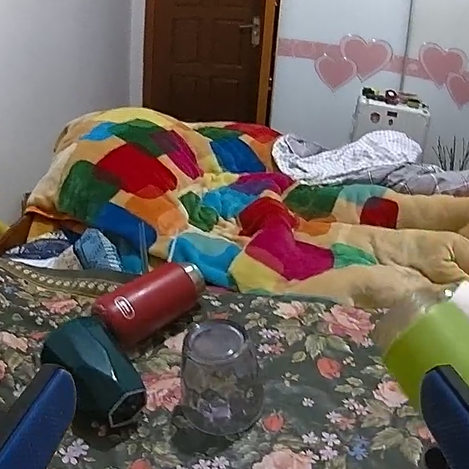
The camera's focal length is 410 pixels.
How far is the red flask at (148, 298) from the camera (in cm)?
43.2
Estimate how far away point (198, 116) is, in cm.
287.3
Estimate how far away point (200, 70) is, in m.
2.709
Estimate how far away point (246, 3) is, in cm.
243.2
